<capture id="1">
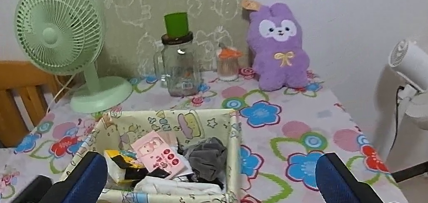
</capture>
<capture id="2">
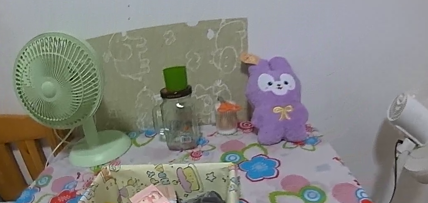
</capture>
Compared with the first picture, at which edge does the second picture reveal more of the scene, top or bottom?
top
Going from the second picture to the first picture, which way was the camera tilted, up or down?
down
